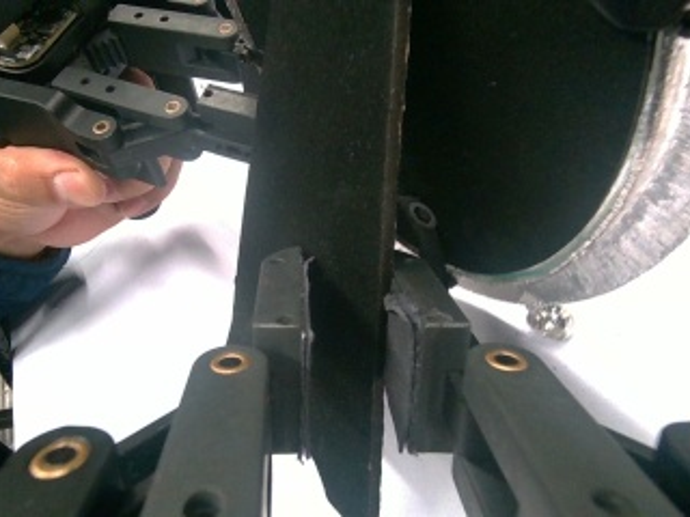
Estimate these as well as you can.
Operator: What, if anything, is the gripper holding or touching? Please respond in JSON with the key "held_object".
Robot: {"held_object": "long flat black object"}
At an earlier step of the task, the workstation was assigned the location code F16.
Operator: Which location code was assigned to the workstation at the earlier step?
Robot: F16
Operator: How far does the camera sit from the spot at <74, 332>, in centimetres?
Robot: 24.9 cm
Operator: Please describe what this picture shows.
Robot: The picture shows dark gripper jaws around a long, flat black object above a white surface, with a round metallic-rimmed object to the right and a person's hand near another dark mechanism to the left.
Operator: does the spot at <290, 382> sit closer to the lens than the point at <548, 322> does
Robot: yes
Operator: Give me the depth of the spot at <214, 421>. [centimetres]
Robot: 5.5 cm
Operator: Which lies at the greater depth: the spot at <136, 291> or the spot at <453, 397>?
Robot: the spot at <136, 291>
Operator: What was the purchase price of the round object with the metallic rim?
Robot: The photo cannot show that.
